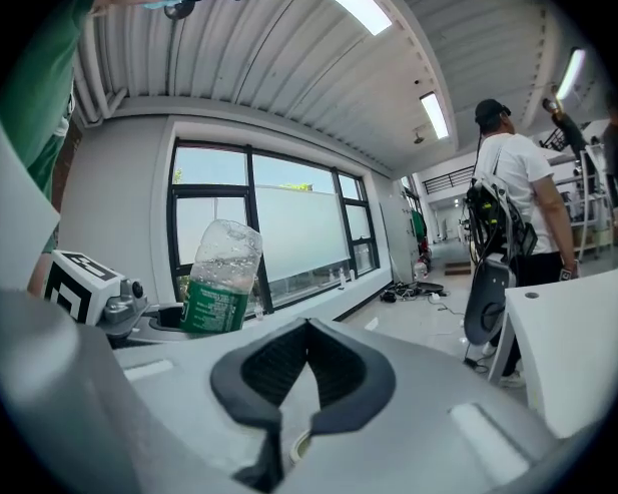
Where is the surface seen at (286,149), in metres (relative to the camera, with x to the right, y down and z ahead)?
(-0.325, -1.441, 1.995)

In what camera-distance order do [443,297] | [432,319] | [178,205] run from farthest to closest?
[443,297]
[432,319]
[178,205]

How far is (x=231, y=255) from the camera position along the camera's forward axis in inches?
4.68

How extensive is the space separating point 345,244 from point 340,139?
75.34 inches

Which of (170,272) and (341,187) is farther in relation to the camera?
(341,187)

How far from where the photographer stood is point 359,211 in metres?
3.10

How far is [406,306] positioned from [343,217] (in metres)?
1.80

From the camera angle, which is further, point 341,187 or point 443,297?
point 341,187

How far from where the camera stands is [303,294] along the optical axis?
6.790 feet

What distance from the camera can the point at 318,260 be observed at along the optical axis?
229.9cm

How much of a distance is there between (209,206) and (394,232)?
3.18 metres

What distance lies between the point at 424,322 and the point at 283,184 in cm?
255.8

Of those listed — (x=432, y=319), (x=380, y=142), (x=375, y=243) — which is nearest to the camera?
(x=432, y=319)

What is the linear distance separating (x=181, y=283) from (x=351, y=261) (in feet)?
8.26

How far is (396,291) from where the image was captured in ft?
7.95

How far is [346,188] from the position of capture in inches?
120.24

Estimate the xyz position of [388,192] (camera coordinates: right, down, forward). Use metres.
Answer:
(2.049, -1.393, 3.529)

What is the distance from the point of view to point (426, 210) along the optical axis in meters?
6.40

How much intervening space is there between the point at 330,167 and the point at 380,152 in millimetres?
1292

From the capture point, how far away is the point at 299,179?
2.31 meters

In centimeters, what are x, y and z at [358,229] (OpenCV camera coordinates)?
(100.6, -34.7, 300.7)

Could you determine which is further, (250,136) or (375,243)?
(375,243)

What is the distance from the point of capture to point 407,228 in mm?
2741
